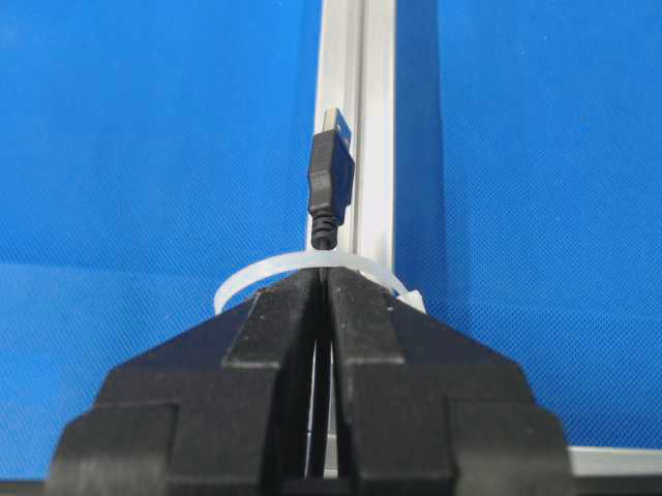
Tell me which of the surface at 403,380 and the silver frame bar at 357,73 is more distant from the lens. Return JSON.
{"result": "silver frame bar at 357,73"}
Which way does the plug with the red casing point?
The casing is black, and it points up.
Need to know the nearer one: the surface at 476,221 or the surface at 299,259. Return JSON.
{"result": "surface at 299,259"}
depth from camera for the surface at 295,231
(in cm) A rough figure will do. Return JSON.
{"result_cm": 26}
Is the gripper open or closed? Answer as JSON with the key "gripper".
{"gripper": "closed"}
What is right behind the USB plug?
A silver metal bar
